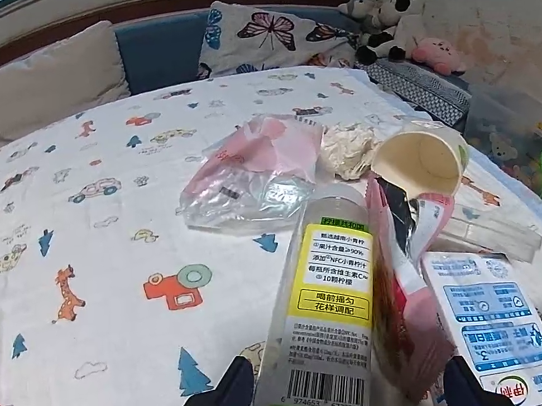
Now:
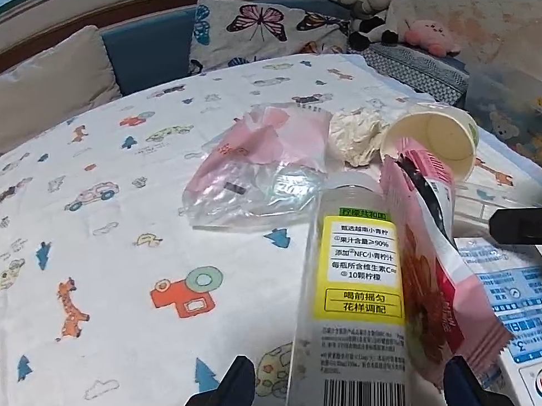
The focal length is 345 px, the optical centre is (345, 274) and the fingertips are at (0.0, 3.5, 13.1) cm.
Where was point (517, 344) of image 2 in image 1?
[480, 354]
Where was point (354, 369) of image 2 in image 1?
[319, 362]
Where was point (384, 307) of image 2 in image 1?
[352, 309]
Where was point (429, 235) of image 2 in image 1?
[390, 249]
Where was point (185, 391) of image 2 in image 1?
[168, 377]
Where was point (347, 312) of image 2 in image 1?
[318, 311]
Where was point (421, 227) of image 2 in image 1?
[386, 241]
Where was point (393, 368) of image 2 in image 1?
[355, 365]
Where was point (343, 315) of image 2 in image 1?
[314, 314]
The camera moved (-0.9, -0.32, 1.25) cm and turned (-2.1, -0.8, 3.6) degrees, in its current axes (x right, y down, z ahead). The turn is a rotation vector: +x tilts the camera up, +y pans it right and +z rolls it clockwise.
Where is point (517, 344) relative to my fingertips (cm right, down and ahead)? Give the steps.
Match in image 1: (480, 354)
Lens distortion: too large to triangulate
Depth by eye: about 13.8 cm
Right of the camera: about 7.6 cm
Down from the camera: about 3.2 cm
From the fingertips = (right, down, depth) - fingertips = (7.6, 3.2, 13.8) - (0.0, 3.5, 13.1) = (7.6, -0.3, 0.7) cm
Between the fingers? no
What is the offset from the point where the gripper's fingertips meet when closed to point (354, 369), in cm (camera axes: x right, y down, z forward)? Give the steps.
Match in image 1: (319, 362)
Lens distortion: small
Without the rotation = (319, 362) rotated by (2.1, 0.8, -3.6) degrees = (329, 350)
Parallax in x = 329 - 354 = -25 px
Pixels from centre = 329 - 345 = -16 px
Depth = (focal length * move right - pixels from centre * move ahead) / parallax = (345 * (-0.9) - (-16) * 1.25) / (-25) = (-310.5 - (-20)) / (-25) = -290.5 / (-25) = 11.6 cm
Right of the camera = (x - centre x) * depth / focal length = (354 - 345) * 11.6 / 345 = 0.3 cm
Down from the camera = (y - centre y) * depth / focal length = (369 - 274) * 11.6 / 345 = 3.2 cm
From the fingertips = (right, down, depth) - fingertips = (0.3, 3.2, 11.6) - (0.0, 3.5, 13.1) = (0.3, -0.3, -1.5) cm
Between the fingers? yes
